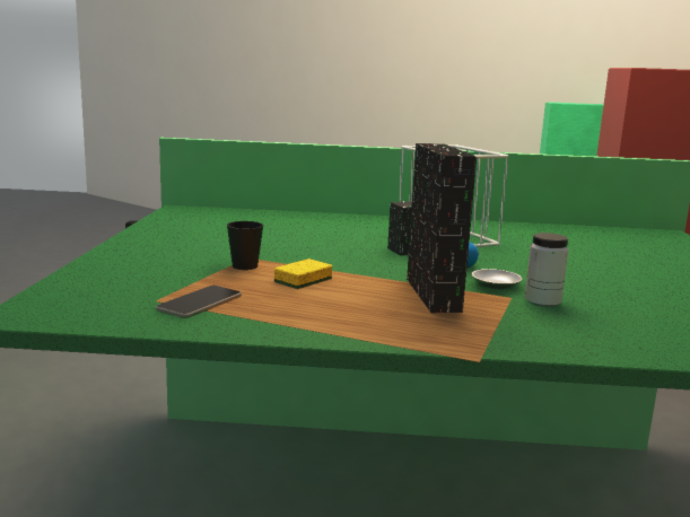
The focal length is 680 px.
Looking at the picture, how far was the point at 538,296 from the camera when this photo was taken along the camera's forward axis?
1230 mm

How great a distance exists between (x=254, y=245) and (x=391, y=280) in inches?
11.16

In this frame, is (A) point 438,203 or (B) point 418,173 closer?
(A) point 438,203

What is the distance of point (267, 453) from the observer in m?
2.009

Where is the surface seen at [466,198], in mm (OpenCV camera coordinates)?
(202, -100, 1129)

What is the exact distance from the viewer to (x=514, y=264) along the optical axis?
4.941 ft

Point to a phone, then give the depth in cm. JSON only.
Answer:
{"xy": [198, 301], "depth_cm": 115.9}

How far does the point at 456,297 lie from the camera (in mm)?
1175

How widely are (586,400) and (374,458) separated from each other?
26.55 inches

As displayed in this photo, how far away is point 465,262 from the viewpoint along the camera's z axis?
1160mm

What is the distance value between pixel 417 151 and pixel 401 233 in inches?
11.35

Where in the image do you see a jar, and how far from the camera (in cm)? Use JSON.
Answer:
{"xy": [547, 270], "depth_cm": 121.2}

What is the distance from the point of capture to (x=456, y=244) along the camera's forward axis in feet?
3.770

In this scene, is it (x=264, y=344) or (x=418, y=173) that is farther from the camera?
(x=418, y=173)

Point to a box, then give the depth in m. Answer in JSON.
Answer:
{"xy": [440, 225], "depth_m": 1.136}

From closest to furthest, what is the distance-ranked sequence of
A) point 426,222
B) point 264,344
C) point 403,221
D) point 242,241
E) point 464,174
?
1. point 264,344
2. point 464,174
3. point 426,222
4. point 242,241
5. point 403,221

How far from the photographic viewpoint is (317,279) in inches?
51.65

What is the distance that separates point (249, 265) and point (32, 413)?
4.040 feet

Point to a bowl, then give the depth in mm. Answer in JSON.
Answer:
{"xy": [496, 275], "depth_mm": 1383}

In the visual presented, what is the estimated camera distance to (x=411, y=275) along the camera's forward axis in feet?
4.326

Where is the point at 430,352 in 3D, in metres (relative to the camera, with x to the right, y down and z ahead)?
(0.127, 0.140, 1.010)
